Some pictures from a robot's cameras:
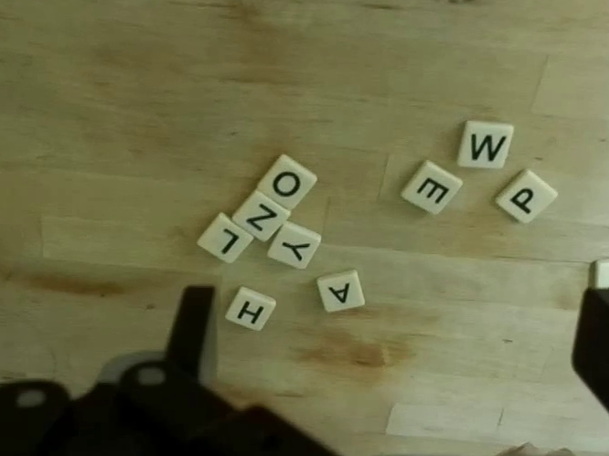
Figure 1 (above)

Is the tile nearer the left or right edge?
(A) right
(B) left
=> A
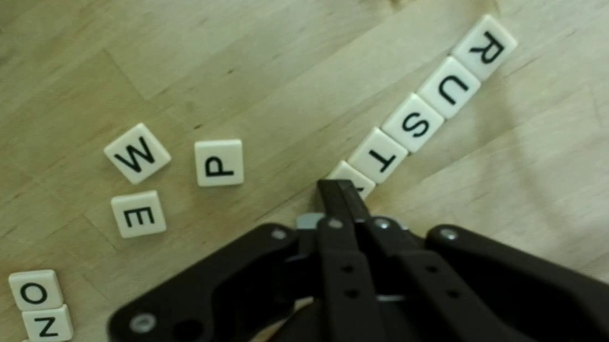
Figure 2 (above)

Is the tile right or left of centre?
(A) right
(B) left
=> B
